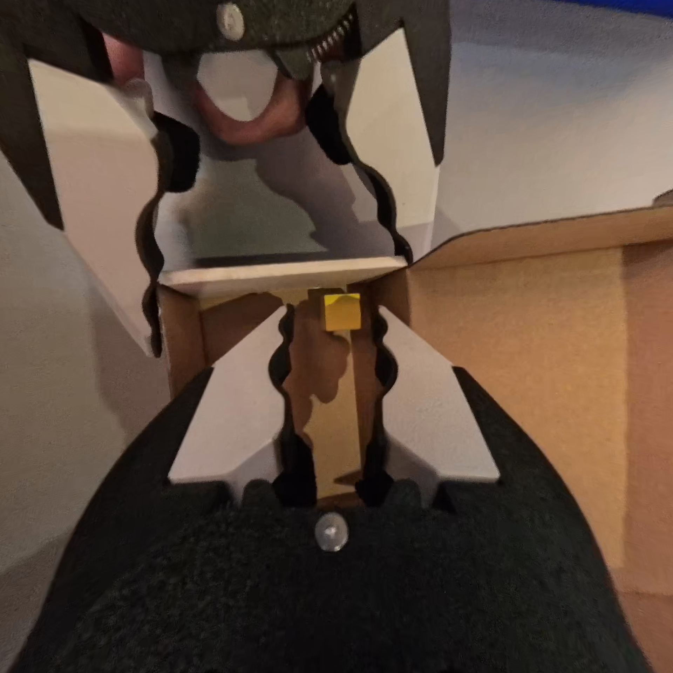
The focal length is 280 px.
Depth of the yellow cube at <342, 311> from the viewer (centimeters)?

It's about 15.3 centimeters away.

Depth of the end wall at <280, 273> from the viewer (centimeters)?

It's about 11.6 centimeters away.

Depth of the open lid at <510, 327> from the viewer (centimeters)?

It's about 11.9 centimeters away.

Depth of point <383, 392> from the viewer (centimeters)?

It's about 10.3 centimeters away.

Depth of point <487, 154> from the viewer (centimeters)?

It's about 18.8 centimeters away.

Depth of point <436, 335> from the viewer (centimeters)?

It's about 12.7 centimeters away.

